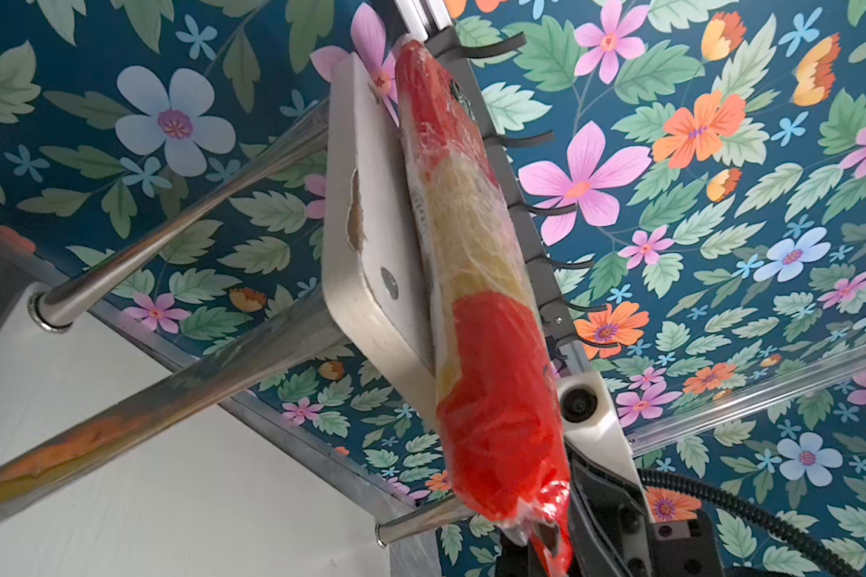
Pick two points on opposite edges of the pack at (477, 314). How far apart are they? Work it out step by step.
True size: about 3.5 cm
Endpoints: (434, 322), (534, 305)
Size in the image = sqrt((534 - 434)^2 + (322 - 305)^2) = 101 px
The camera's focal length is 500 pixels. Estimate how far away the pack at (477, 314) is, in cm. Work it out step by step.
Depth = focal length * true size / size in the image = 500 * 3.5 / 101 = 17.3 cm
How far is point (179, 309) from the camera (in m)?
0.549
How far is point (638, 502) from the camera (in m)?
0.230
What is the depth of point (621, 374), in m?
0.791
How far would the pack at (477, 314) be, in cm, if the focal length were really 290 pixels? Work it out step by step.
Depth = focal length * true size / size in the image = 290 * 3.5 / 101 = 10.0 cm
